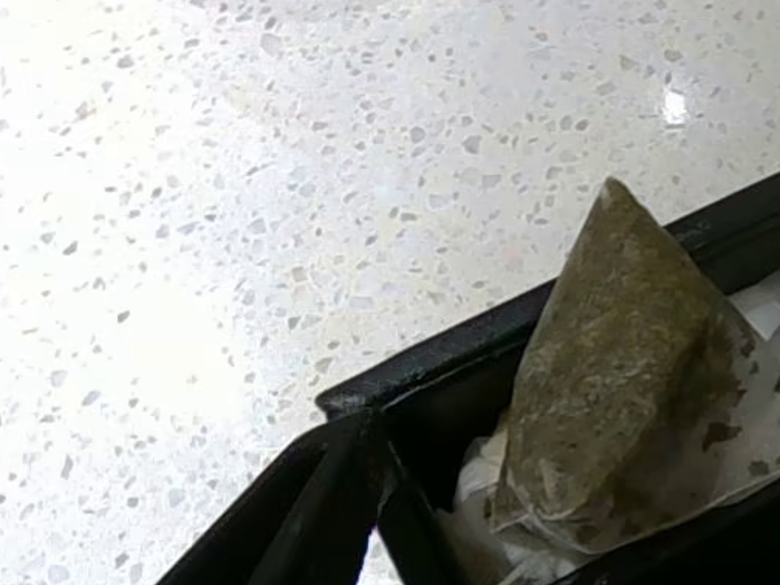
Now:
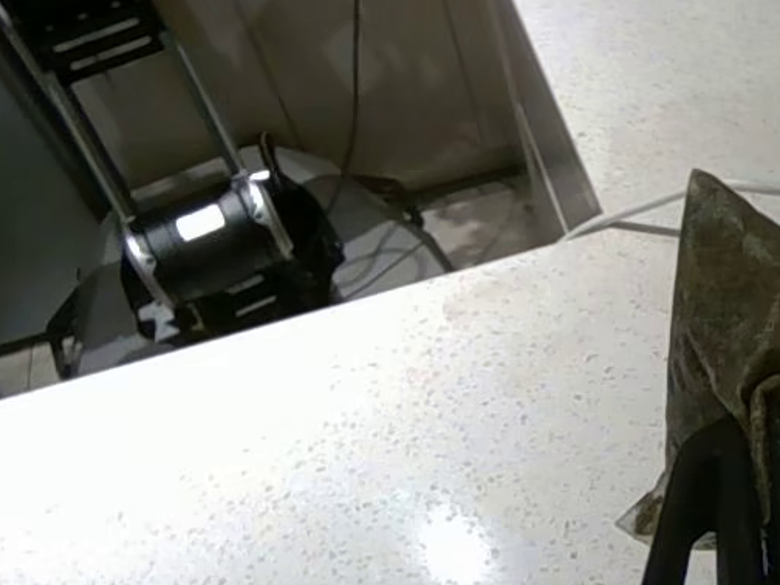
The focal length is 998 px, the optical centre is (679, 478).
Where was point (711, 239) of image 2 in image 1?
moved
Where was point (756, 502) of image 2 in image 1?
on the gripper
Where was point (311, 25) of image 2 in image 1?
out of view
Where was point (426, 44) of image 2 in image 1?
out of view
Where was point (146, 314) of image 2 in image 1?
out of view
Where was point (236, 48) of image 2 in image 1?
out of view
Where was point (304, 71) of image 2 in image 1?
out of view
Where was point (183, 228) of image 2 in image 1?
out of view
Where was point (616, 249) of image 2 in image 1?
out of view
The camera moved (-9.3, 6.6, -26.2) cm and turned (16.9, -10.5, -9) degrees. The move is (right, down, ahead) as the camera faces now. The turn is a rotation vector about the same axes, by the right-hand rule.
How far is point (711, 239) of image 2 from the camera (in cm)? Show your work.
Same point in image 1: it moved, so can't triangulate
Estimated depth ≈ 12.8 cm
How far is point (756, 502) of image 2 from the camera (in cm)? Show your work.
Same point in image 1: it moves with the camera, so can't triangulate
Estimated depth ≈ 11.9 cm
